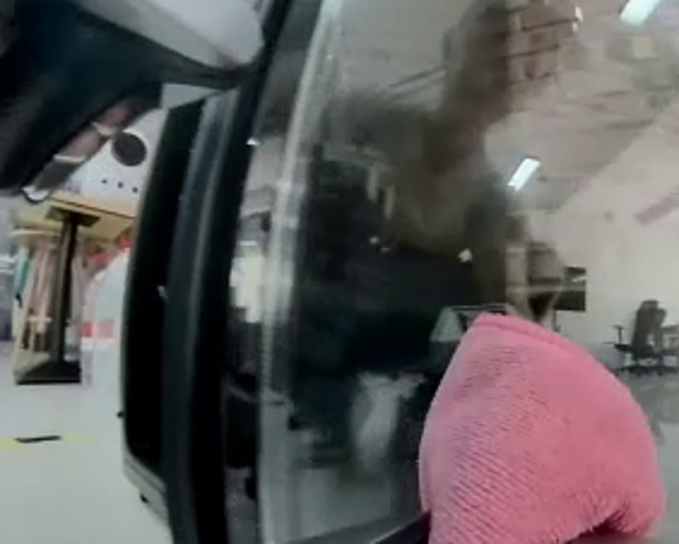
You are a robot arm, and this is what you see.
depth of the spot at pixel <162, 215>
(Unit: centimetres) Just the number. 53
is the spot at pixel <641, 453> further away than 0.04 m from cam yes
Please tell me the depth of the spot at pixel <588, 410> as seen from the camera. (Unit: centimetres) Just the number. 7
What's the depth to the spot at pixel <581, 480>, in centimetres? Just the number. 6
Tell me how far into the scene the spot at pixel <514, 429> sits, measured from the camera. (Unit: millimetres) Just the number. 77
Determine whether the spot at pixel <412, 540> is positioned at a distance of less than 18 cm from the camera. yes
